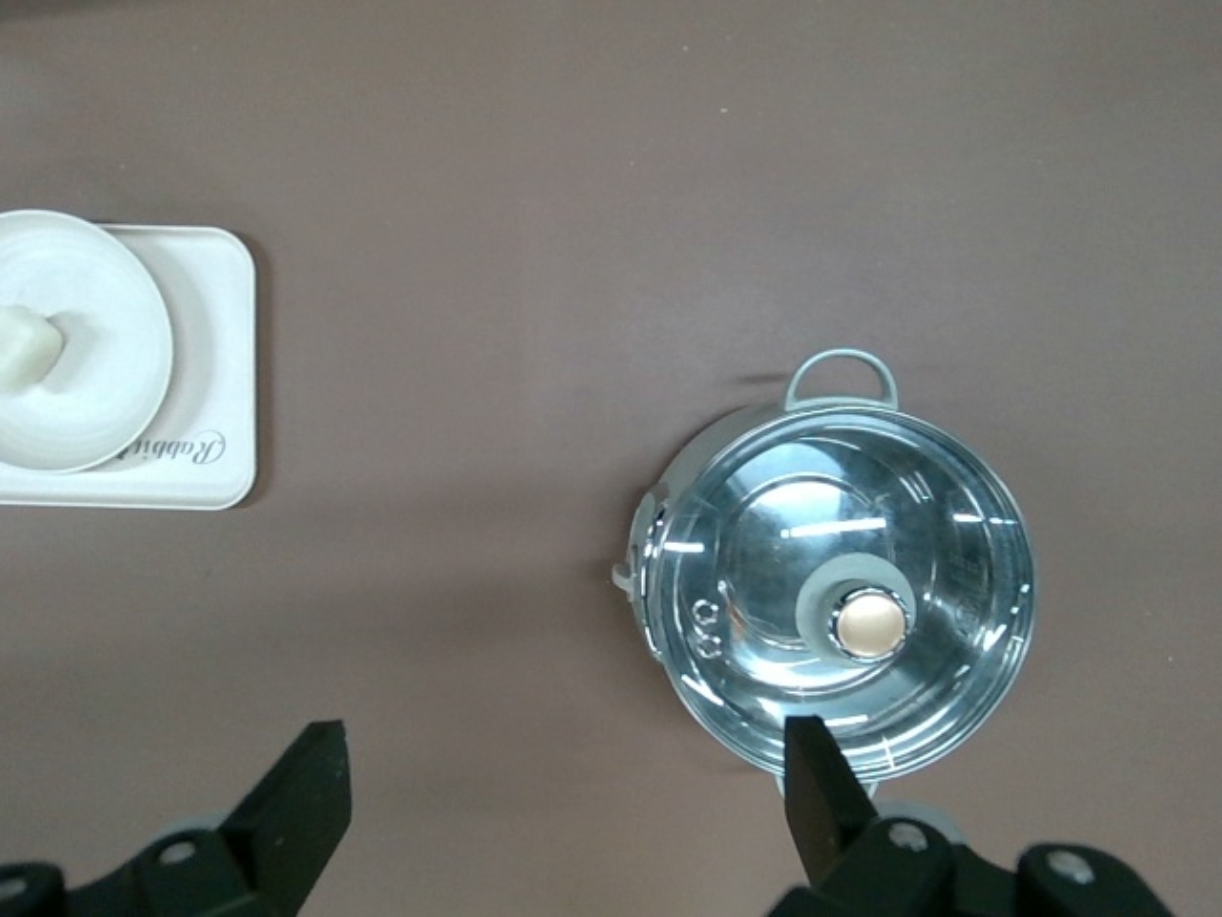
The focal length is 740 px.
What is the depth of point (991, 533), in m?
0.475
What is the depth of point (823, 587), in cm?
42.6
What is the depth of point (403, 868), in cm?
61.3
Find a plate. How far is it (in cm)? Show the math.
Position in the image: (65, 268)
Opposite edges: (86, 222), (86, 467)
Span in the image = 467 - 222 = 245 px
True span ≈ 19.0 cm
Depth = focal length * true span / span in the image = 740 * 19.0 / 245 = 57.4 cm
